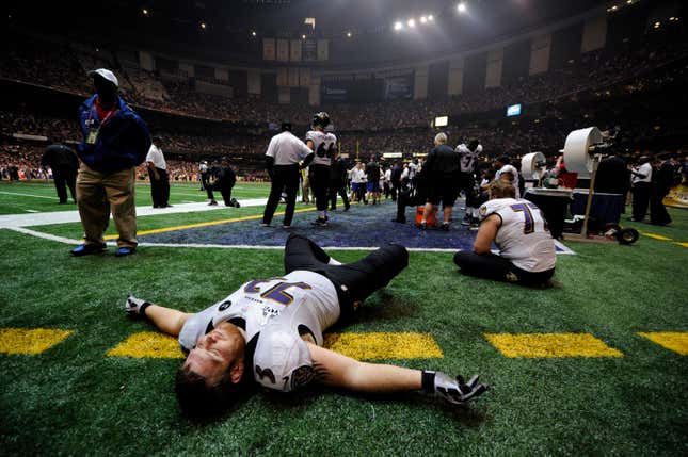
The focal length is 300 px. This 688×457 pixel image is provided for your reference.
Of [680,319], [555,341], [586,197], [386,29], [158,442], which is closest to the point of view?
[158,442]

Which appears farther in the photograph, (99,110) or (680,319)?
(99,110)

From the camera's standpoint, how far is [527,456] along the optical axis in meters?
0.96

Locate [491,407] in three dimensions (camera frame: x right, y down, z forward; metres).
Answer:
(0.59, 0.71, 1.18)

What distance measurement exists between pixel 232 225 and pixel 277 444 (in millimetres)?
4668

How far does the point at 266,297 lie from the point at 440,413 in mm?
886

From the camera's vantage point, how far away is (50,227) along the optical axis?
439 centimetres

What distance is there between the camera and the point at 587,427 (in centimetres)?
108

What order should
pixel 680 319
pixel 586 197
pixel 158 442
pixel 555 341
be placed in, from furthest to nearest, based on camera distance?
pixel 586 197 → pixel 680 319 → pixel 555 341 → pixel 158 442

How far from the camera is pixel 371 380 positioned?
120 cm

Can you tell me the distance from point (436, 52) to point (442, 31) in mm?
2723

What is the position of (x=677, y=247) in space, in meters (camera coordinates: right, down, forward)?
(5.22, 0.30, 4.61)

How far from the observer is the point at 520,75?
3130 centimetres

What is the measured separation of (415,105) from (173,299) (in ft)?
138

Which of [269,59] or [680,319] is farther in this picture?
[269,59]

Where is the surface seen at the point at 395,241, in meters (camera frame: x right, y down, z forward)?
(0.75, 0.19, 4.32)

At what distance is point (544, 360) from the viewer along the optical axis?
1.49 meters

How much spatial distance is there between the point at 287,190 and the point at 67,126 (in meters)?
33.3

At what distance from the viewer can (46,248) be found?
10.6 ft

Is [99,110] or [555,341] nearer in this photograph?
[555,341]

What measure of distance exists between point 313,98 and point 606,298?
46.9 metres

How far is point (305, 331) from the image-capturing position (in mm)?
1354

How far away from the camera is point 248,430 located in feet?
3.46
